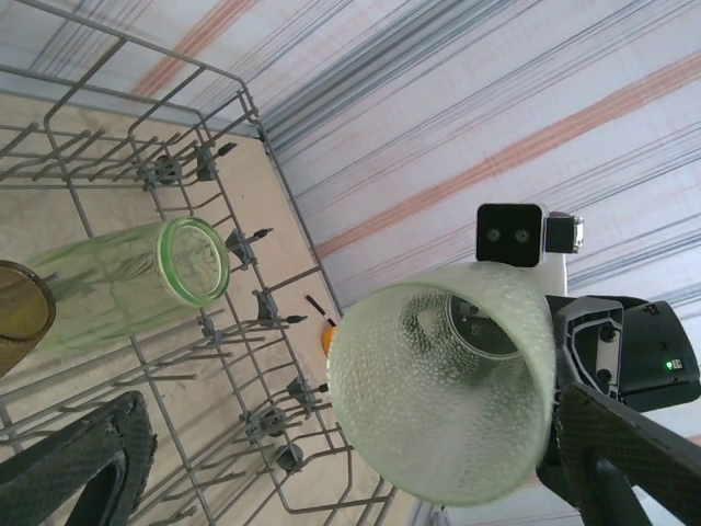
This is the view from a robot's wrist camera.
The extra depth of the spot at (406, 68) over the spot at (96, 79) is 22.4 cm.
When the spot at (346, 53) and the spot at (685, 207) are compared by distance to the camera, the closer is the spot at (685, 207).
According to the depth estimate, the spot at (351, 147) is 79.4 cm from the camera.
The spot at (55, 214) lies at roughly 40.2 cm from the camera.
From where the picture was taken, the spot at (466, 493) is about 14.0 cm away.
